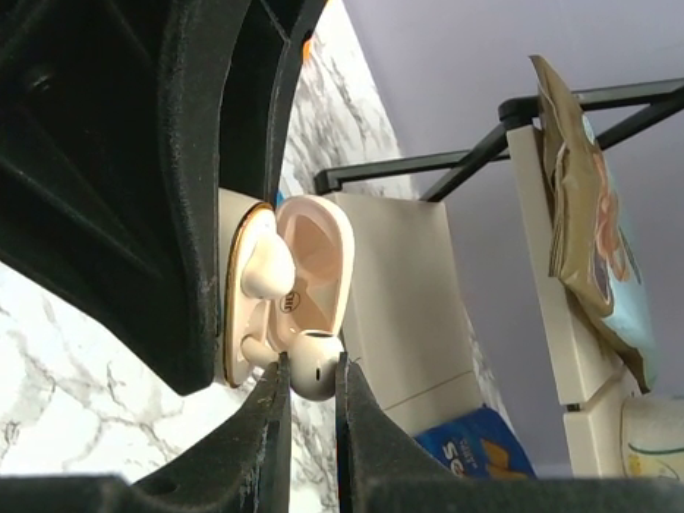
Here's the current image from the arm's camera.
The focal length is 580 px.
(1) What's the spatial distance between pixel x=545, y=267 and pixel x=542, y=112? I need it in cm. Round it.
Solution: It's about 12 cm.
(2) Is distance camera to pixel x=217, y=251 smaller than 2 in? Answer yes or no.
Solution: no
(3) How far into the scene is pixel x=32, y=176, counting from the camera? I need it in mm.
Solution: 110 mm from the camera.
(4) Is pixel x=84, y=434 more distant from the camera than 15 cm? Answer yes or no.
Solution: yes
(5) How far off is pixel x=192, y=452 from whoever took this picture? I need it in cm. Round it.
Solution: Depth: 9 cm.
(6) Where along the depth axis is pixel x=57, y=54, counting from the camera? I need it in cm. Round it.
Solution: It's roughly 10 cm from the lens.
